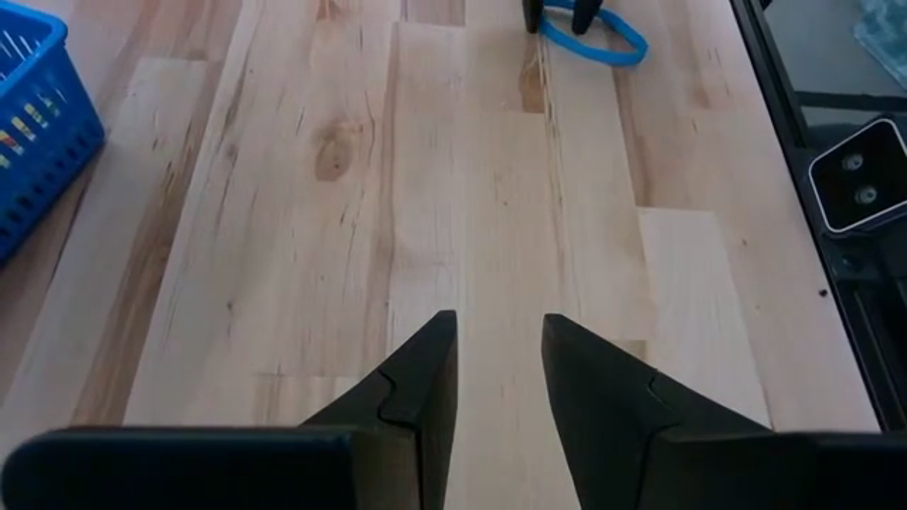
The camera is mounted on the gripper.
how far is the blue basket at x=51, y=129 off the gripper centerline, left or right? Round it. 18 cm to the left
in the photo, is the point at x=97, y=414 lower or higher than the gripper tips Lower
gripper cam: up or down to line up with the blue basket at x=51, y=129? Up
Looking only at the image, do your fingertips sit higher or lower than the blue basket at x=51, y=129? Lower
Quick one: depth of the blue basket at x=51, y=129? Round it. 19 cm
